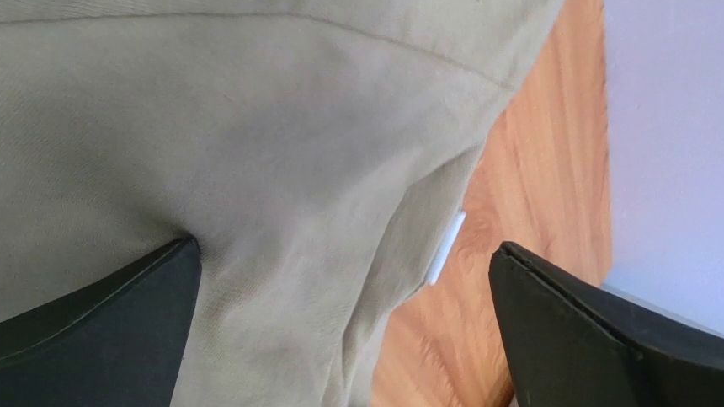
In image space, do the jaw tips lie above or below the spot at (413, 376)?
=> above
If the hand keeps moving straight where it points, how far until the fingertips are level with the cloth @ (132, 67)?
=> roughly 1.8 cm
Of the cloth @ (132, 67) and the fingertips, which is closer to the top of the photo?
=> the cloth @ (132, 67)
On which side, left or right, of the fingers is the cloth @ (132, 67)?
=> left
